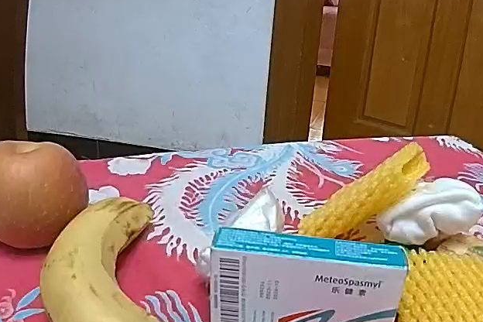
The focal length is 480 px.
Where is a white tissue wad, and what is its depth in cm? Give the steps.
Location: (443, 207)
Opposite edges: (379, 226), (480, 196)
Apparent span = sqrt((480 - 379)^2 + (226 - 196)^2) = 105 px
Actual span: about 6.2 cm
Distance = focal length * actual span / apparent span = 480 * 6.2 / 105 = 28.3 cm
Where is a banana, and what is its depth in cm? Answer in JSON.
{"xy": [90, 313], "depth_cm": 18.4}
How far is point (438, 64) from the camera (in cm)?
150.6
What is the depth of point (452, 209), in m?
0.262
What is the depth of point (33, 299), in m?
0.225
